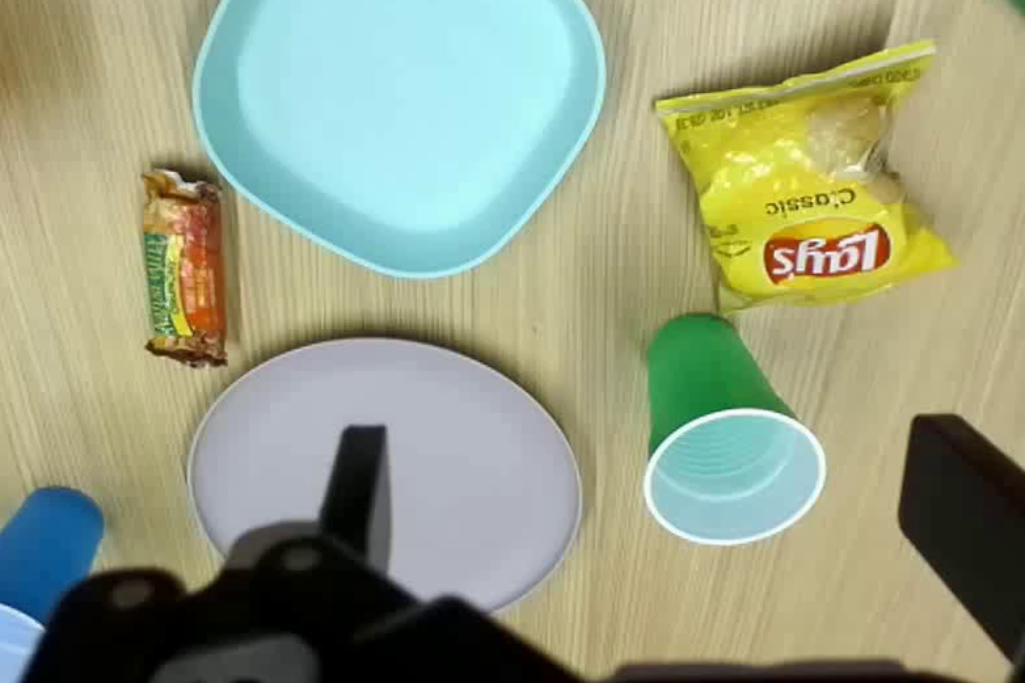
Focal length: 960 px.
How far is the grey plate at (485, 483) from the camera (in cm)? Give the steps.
Physical span ≈ 25.7 cm
Edges: (203, 420), (581, 507)
Apparent span = √((581 − 203)² + (507 − 420)²) = 388 px
Distance = focal length × physical span / apparent span = 960 × 25.7 / 388 = 63.6 cm
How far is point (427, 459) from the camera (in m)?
0.641
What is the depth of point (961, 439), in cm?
14.4
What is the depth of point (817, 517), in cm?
66.1
